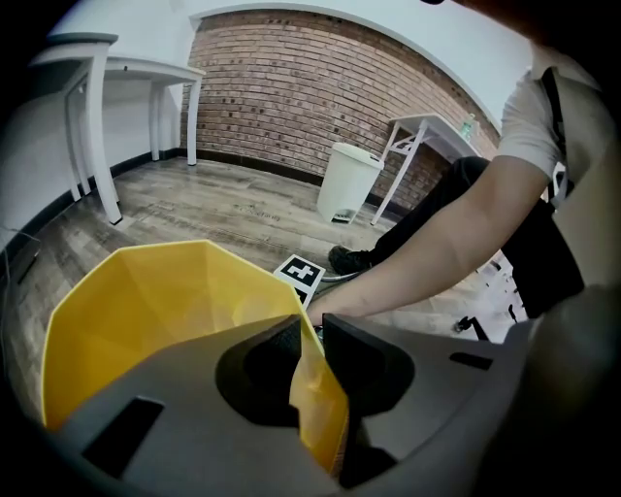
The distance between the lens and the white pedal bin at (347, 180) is 66 centimetres.
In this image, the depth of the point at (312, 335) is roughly 10 centimetres.
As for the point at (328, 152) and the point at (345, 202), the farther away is the point at (328, 152).
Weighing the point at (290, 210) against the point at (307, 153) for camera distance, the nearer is the point at (290, 210).
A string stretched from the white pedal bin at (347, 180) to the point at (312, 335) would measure 70 centimetres.
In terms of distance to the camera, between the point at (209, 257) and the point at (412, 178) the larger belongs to the point at (412, 178).
